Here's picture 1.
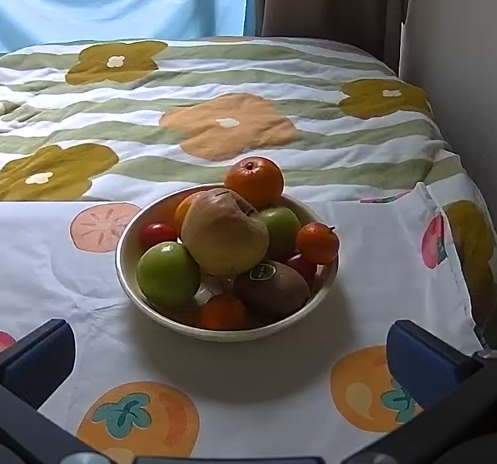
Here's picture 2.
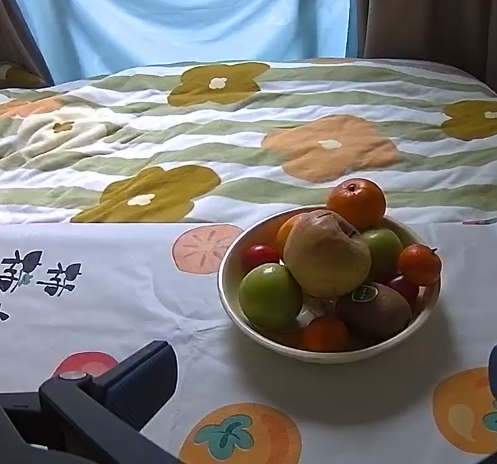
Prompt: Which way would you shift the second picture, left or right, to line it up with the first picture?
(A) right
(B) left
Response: B

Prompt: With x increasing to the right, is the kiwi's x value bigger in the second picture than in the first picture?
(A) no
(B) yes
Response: B

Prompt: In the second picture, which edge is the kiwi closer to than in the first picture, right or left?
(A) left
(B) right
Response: B

